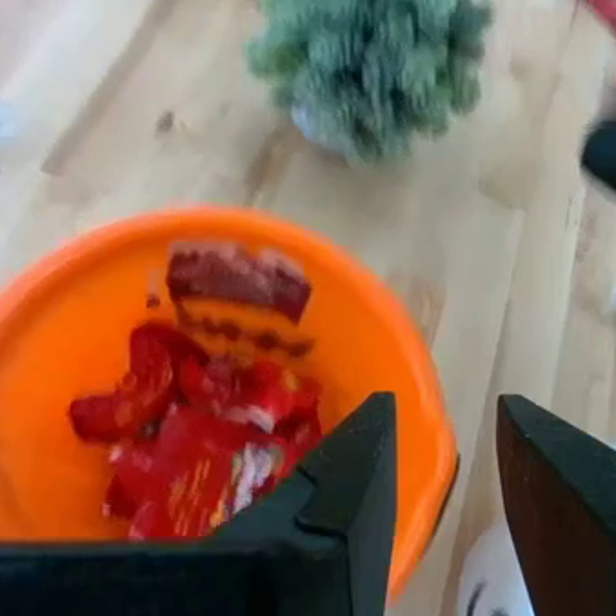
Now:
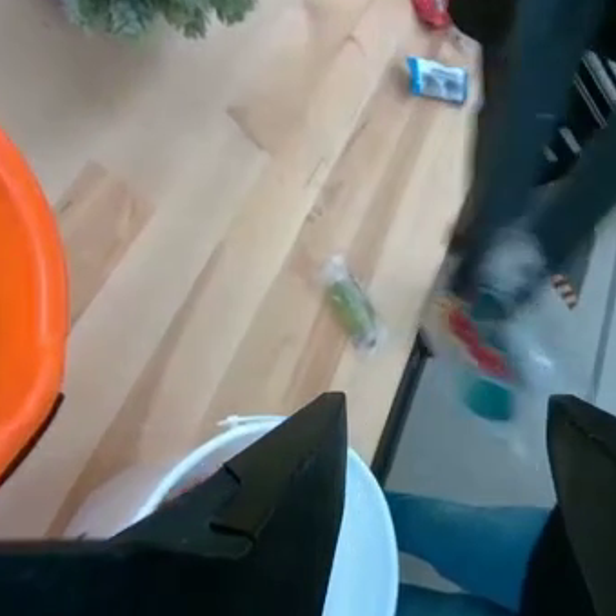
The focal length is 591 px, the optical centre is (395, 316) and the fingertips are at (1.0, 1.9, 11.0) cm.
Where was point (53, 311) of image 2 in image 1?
[433, 396]
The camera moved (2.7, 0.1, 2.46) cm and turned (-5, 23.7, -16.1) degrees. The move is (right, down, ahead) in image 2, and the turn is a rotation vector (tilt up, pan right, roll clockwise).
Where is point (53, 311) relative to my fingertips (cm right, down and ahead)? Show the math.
In image 1: (433, 396)
Lens distortion: small
Corrected for the turn = (433, 396) rotated by (5, -23.7, 16.1) degrees = (165, 319)
Shift in x = 165 - 53 = 112 px
Pixels from centre = 165 - 395 = -230 px
Depth = (focal length · move right - pixels from centre · move ahead) / shift = (591 · 2.7 - (-230) · 2.46) / 112 = (1595.7 - (-565.8)) / 112 = 2161.5 / 112 = 19.3 cm
Right of the camera ≈ -11.3 cm
Down from the camera ≈ -0.2 cm
Offset = (right, down, depth) - fingertips = (-11.3, -0.2, 19.3) - (1.0, 1.9, 11.0) = (-12.3, -2.1, 8.3) cm
Would closing now pinch that exact spot? no
